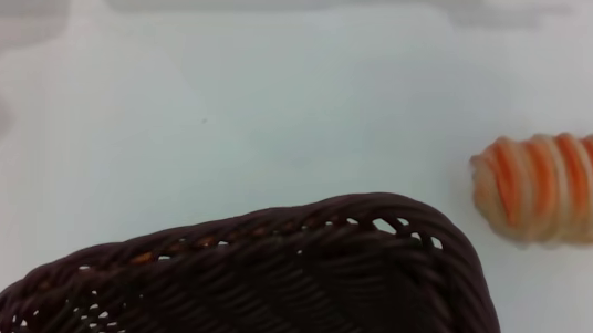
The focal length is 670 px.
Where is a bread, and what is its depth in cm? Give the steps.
Location: (570, 186)
Endpoints: (564, 133), (564, 243)
Apparent size = 243 - 133 = 110 px
Real size ≈ 6.4 cm
Distance = focal length · real size / apparent size = 670 · 6.4 / 110 = 39.0 cm
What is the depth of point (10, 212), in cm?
37.1
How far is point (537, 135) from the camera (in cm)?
39.4
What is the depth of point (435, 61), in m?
0.452
